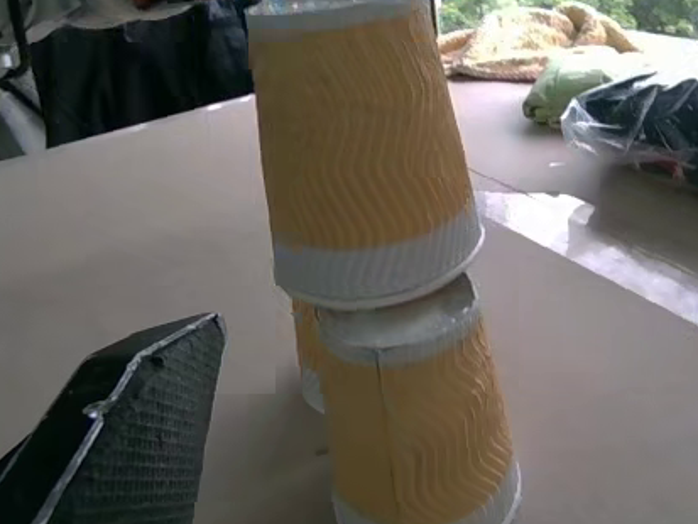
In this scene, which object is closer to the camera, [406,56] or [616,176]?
[406,56]

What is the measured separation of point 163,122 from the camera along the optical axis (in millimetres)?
785

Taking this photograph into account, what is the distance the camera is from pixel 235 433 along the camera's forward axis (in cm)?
27.4

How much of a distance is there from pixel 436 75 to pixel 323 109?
3.1 cm

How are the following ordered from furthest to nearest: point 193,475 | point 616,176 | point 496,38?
point 496,38, point 616,176, point 193,475

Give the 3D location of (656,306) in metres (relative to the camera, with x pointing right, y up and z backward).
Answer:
(0.137, -0.020, -0.288)

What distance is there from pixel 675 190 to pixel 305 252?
11.66 inches

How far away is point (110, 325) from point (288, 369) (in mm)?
124

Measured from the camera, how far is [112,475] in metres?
0.069

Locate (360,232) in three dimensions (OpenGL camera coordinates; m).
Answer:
(0.003, 0.007, -0.167)

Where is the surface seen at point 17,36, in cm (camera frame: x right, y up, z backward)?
(-16.9, 11.6, -35.3)

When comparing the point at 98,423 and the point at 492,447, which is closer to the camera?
the point at 98,423

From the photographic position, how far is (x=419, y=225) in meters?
0.169

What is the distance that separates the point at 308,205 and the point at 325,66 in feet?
0.113

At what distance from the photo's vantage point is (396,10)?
6.11 inches

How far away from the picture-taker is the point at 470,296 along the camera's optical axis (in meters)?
0.189

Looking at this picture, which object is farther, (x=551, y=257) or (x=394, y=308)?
(x=551, y=257)

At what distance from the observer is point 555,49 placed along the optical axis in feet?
2.261

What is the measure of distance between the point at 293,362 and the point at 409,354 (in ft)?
0.458

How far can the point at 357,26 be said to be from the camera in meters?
0.153

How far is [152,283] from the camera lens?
41.4cm

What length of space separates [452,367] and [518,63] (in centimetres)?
58.5

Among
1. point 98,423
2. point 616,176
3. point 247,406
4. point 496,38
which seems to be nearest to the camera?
point 98,423
